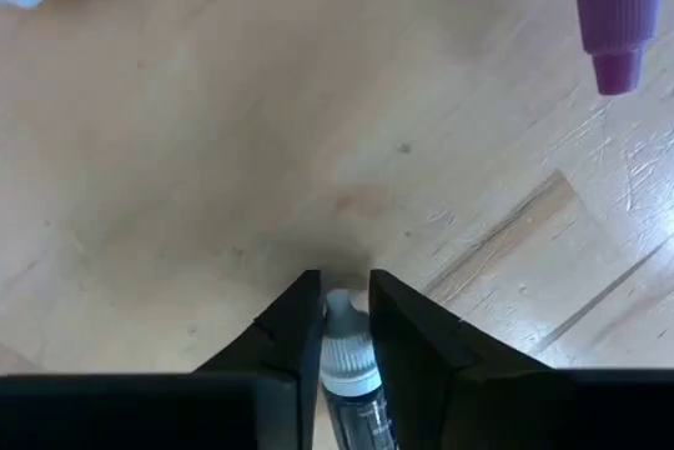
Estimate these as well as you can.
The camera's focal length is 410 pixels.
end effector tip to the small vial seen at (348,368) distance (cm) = 1.9
